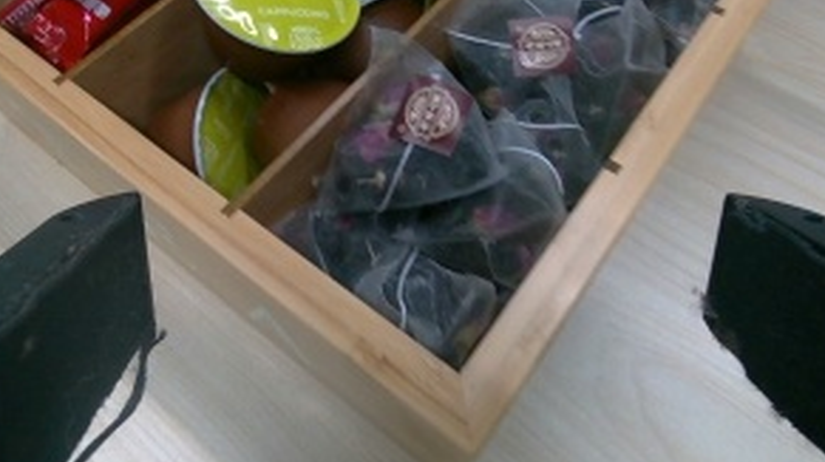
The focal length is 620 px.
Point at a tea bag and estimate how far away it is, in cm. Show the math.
Position in the image: (412, 154)
Edges: (349, 116), (499, 168)
Span in pixels = √((499 - 349)² + (168 - 116)²) = 159 px
True span ≈ 4.5 cm
Distance = focal length · true span / span in pixels = 620 · 4.5 / 159 = 17.5 cm
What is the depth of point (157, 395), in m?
0.20
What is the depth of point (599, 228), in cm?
15.0
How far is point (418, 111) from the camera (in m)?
0.17
